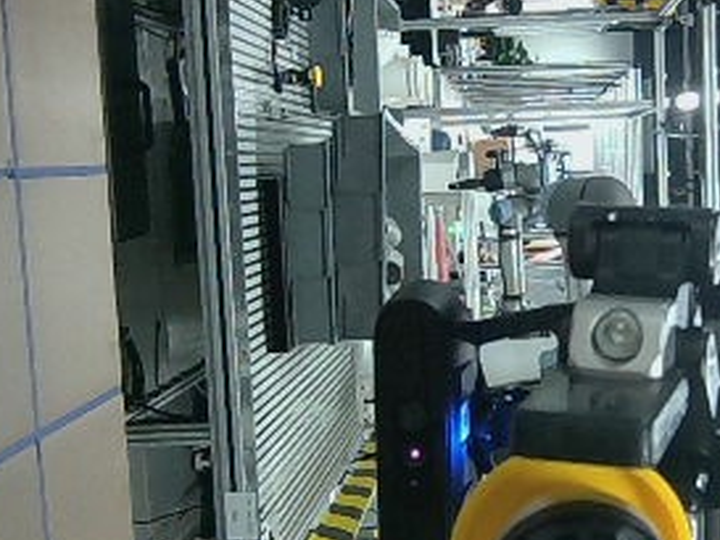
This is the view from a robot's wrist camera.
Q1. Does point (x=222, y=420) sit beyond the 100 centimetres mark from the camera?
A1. yes

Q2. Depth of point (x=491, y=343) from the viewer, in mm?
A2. 324 millimetres

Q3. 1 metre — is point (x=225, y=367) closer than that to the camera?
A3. no

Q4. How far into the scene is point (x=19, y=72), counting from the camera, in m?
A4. 1.145 metres

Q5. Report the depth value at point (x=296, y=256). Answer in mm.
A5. 2114 millimetres

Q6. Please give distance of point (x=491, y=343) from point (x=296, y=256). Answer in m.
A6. 1.796 metres

